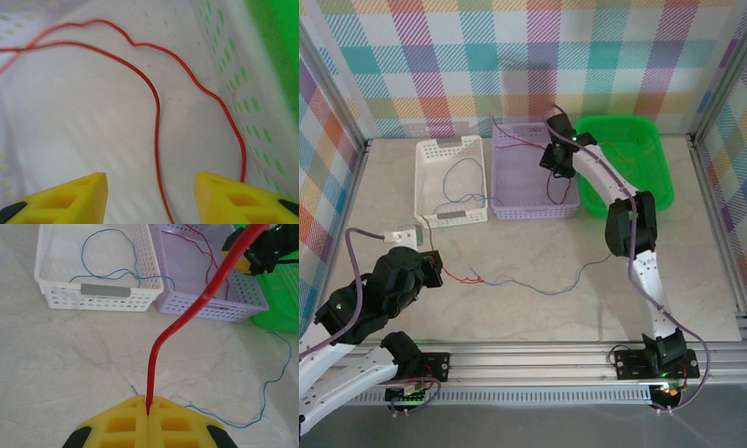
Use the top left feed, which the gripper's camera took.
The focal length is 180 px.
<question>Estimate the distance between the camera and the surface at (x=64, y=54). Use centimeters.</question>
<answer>19.3</answer>
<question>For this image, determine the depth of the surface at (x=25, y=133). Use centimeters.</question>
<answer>21.1</answer>
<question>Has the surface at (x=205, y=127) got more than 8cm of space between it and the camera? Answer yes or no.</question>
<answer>yes</answer>
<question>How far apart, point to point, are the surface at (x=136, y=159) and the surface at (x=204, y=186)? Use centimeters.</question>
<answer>9.9</answer>
